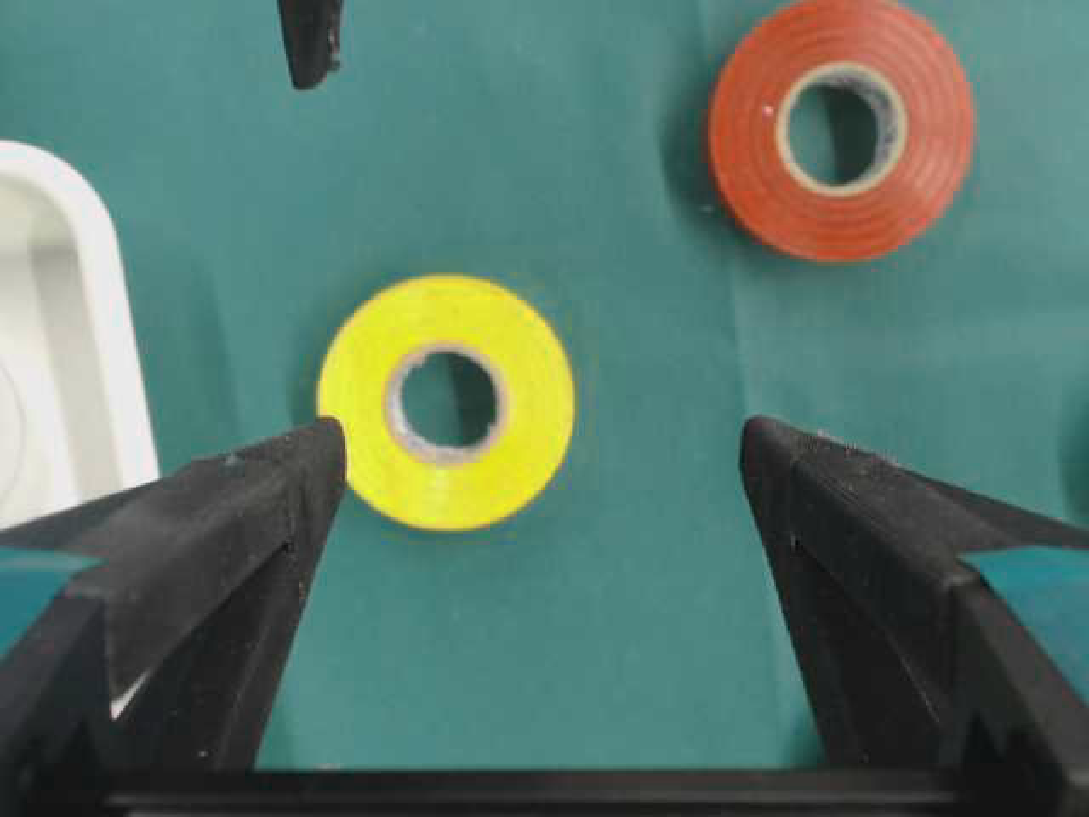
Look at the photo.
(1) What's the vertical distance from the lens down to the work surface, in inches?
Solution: Roughly 13.1 in.
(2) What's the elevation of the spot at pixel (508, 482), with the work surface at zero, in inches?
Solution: Roughly 0.7 in.
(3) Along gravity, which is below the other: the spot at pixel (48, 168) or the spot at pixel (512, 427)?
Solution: The spot at pixel (512, 427).
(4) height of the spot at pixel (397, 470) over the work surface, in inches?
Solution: Roughly 0.7 in.
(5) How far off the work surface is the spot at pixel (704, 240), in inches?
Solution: Roughly 0.0 in.
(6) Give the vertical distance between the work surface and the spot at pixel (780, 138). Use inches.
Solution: Roughly 0.7 in.
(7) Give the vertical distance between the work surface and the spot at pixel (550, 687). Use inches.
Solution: Roughly 0.0 in.
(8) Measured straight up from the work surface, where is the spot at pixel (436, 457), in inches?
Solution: Roughly 0.7 in.
